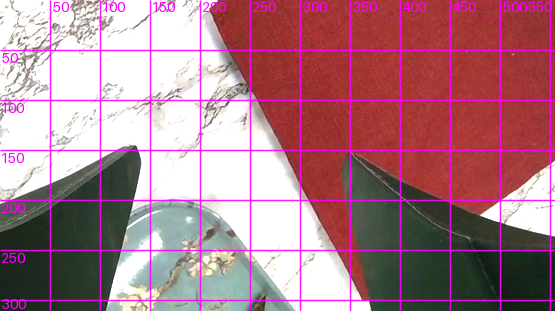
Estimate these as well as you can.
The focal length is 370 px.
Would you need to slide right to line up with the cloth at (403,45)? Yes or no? Yes
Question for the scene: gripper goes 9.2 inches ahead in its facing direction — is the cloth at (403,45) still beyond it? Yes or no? No
